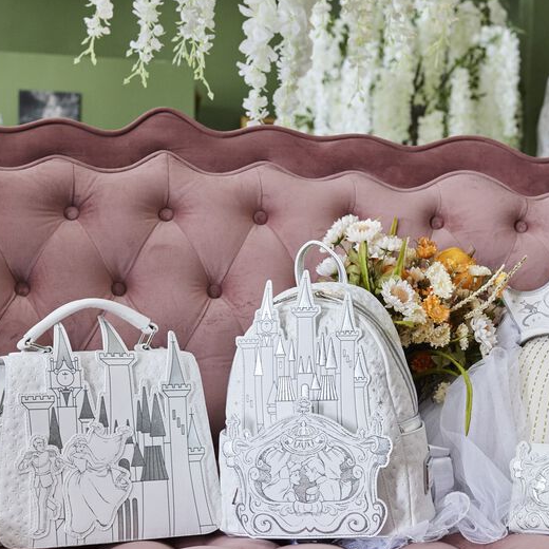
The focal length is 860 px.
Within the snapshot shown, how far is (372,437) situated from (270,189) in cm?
59

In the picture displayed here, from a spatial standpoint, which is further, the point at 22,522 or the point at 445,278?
the point at 445,278

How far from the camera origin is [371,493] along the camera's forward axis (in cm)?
119

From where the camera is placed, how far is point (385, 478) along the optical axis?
48.6 inches

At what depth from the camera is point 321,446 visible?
122cm

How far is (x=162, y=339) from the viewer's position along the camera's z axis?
4.99 feet

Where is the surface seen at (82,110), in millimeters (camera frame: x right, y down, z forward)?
(-1131, -967, 5094)

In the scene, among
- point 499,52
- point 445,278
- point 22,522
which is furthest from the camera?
point 499,52

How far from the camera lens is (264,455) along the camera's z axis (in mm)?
1216

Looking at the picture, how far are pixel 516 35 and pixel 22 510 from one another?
4245mm

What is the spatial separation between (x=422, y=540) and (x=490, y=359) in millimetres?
333

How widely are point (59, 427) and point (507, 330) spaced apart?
2.53ft

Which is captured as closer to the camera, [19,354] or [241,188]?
[19,354]

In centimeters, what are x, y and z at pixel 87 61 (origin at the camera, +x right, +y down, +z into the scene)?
(-111, -126, 514)

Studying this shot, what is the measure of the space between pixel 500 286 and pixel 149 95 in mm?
4088

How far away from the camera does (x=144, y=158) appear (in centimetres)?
162

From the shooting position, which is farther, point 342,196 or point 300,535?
point 342,196

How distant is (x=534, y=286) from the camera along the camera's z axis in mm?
1651

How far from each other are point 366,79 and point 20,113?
203 cm

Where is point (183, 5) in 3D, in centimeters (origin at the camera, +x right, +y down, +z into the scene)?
(-18, -54, 174)

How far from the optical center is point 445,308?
1.40 meters

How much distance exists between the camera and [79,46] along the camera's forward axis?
235 inches

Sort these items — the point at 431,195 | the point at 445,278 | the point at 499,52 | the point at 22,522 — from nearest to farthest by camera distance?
the point at 22,522 → the point at 445,278 → the point at 431,195 → the point at 499,52
